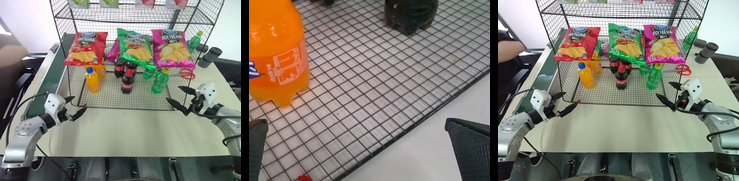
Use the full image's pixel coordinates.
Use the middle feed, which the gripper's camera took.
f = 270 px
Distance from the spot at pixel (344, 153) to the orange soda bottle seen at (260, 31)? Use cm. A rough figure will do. The distance is about 12 cm.
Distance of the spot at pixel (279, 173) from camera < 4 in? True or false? False.
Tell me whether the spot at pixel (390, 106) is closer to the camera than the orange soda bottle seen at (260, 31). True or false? False.
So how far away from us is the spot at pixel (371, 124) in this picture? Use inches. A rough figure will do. I'd estimate 10 in.
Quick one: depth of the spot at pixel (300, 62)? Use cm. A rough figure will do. Somewhere near 23 cm.
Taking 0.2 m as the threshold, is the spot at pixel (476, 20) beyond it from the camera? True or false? True.
